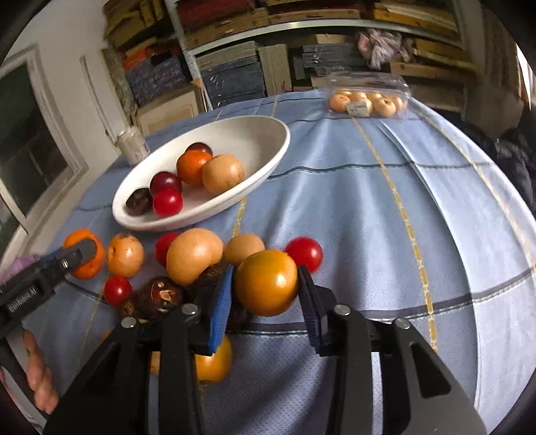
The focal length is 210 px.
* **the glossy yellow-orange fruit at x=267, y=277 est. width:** 3.4 centimetres
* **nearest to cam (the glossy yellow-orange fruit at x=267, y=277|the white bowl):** The glossy yellow-orange fruit
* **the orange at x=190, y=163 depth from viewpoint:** 21.6 centimetres
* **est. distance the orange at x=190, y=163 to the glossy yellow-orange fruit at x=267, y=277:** 16.9 centimetres
